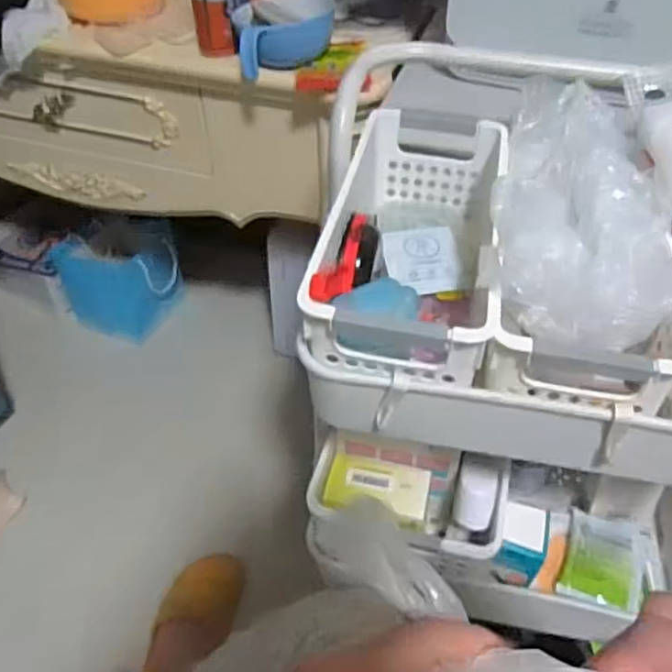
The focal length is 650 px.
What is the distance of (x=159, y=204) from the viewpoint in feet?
3.313

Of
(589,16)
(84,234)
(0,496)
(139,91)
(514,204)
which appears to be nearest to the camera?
(514,204)

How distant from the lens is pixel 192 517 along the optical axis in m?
1.424

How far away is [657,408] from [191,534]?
1167 millimetres

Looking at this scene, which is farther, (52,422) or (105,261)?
(105,261)

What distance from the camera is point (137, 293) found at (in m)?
1.433

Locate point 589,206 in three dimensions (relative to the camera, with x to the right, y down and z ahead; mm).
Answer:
(185, -94, 455)

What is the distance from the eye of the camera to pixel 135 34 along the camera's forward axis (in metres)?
0.820

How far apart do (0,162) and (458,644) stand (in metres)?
1.068

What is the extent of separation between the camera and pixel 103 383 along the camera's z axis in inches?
54.41

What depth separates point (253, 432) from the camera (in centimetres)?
151.9

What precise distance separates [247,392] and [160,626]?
597mm

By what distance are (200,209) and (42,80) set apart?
0.274m

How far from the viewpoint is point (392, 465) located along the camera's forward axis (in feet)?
2.161

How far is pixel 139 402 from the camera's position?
1.388 m

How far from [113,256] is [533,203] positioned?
3.671ft

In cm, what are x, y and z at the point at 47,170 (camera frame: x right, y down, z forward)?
(-45.2, -26.2, 103.6)

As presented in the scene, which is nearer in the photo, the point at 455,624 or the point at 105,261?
the point at 455,624

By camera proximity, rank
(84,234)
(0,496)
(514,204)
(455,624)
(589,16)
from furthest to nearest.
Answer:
(84,234) > (0,496) > (589,16) > (514,204) > (455,624)

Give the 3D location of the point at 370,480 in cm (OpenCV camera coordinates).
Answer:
(3.5, 13.9, 65.3)

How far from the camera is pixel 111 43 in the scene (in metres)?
0.817

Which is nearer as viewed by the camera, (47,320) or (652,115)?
(652,115)

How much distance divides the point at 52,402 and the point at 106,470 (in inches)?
6.63
